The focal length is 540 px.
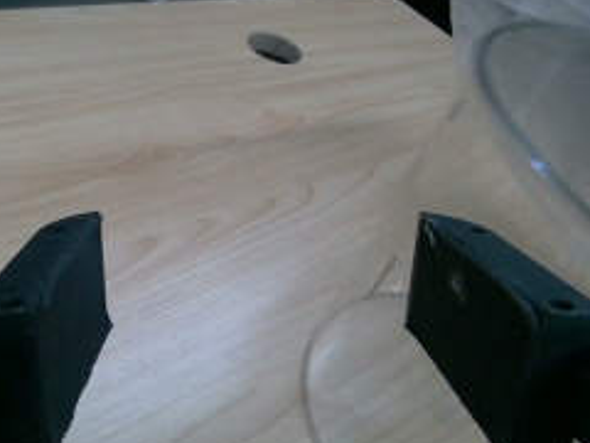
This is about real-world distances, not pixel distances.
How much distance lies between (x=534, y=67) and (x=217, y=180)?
0.189 m

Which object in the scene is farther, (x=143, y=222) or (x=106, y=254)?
(x=143, y=222)

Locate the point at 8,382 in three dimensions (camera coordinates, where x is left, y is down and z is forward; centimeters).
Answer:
(3.5, 2.0, 6.1)

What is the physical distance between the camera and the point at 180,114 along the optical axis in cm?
35.9

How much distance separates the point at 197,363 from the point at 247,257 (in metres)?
0.073

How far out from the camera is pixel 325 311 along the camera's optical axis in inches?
11.40

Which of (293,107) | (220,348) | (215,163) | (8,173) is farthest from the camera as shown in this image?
(293,107)

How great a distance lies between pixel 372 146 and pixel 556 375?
35.4 cm

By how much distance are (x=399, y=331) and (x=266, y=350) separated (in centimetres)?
8.0

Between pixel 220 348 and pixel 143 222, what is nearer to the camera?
pixel 220 348

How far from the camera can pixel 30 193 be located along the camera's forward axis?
266 millimetres

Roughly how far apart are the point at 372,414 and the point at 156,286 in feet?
0.390

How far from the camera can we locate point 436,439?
262 millimetres

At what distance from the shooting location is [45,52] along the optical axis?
35.1 cm

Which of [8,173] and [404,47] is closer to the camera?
[8,173]

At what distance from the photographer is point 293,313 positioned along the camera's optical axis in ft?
0.920

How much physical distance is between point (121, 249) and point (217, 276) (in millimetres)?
52

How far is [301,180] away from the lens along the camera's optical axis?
0.358 metres

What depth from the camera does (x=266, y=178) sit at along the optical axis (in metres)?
0.346

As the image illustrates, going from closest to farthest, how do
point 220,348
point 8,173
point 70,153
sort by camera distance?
1. point 220,348
2. point 8,173
3. point 70,153

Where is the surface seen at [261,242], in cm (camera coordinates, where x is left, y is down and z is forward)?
(2.0, 1.2, 30.6)

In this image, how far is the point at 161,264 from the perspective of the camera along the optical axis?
268 mm

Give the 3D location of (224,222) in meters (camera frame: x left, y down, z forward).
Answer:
(0.041, 0.001, 0.305)
